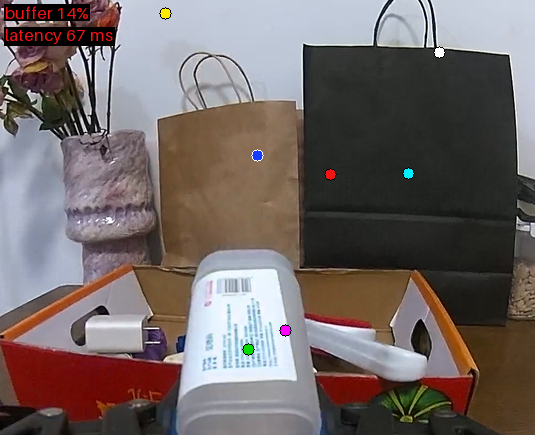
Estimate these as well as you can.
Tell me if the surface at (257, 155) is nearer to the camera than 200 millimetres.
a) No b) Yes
a)
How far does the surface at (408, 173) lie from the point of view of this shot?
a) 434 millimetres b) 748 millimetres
a)
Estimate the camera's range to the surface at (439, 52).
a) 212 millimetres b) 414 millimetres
b)
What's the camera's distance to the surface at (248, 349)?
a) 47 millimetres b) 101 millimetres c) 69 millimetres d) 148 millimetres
b)
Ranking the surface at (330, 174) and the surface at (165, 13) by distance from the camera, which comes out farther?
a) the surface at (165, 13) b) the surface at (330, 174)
a)
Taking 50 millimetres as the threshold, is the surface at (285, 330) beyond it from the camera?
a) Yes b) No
a)
